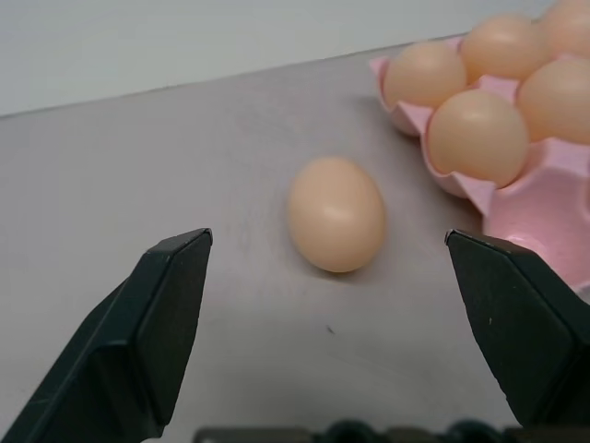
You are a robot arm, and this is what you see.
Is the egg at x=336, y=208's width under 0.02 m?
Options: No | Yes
No
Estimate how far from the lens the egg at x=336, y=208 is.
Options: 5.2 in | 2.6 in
5.2 in
